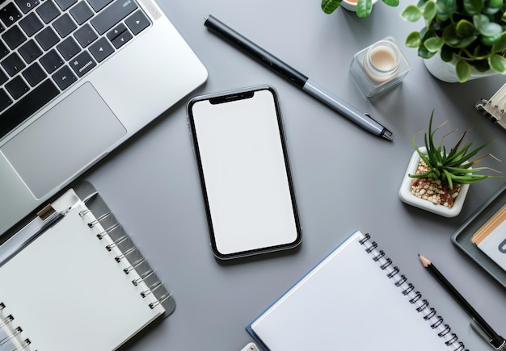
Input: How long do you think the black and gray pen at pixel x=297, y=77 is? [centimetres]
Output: It measures roughly 18.1 centimetres.
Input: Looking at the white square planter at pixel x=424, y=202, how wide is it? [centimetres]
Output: The white square planter at pixel x=424, y=202: about 5.3 centimetres.
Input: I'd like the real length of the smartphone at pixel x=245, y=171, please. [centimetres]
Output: 13.6 centimetres end to end.
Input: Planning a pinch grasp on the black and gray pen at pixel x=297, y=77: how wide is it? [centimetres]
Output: Around 0.9 centimetres across.
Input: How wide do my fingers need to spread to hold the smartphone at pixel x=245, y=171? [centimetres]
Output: roughly 7.3 centimetres
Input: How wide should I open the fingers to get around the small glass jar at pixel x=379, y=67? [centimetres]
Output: Around 4.3 centimetres across.
